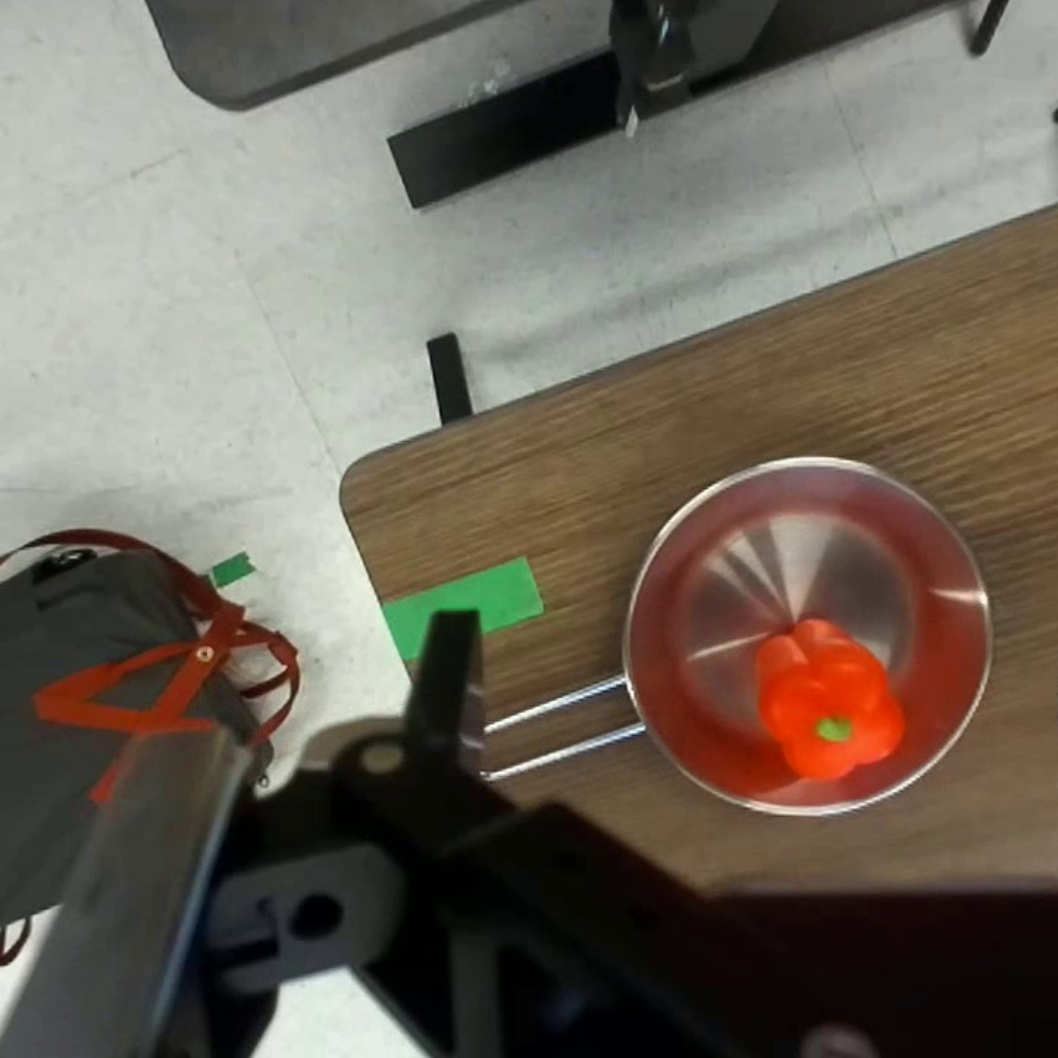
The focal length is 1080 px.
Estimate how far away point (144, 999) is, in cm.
8.2
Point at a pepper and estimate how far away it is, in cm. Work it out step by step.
Pixel: (829, 697)
Endpoints: (791, 628), (855, 769)
Span in pixels = sqrt((855 - 791)^2 + (769 - 628)^2) = 155 px
Actual span ≈ 6.0 cm
Depth = focal length * actual span / span in pixels = 1080 * 6.0 / 155 = 41.8 cm
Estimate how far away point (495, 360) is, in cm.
112.4
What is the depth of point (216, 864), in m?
0.097
